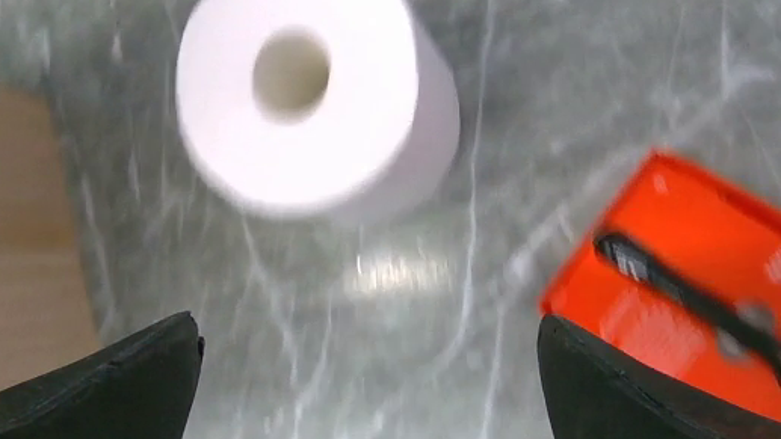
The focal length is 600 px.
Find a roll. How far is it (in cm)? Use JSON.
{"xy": [317, 92], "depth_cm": 24.7}
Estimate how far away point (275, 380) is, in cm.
35.4
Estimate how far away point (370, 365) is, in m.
0.337
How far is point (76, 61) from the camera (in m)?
0.395
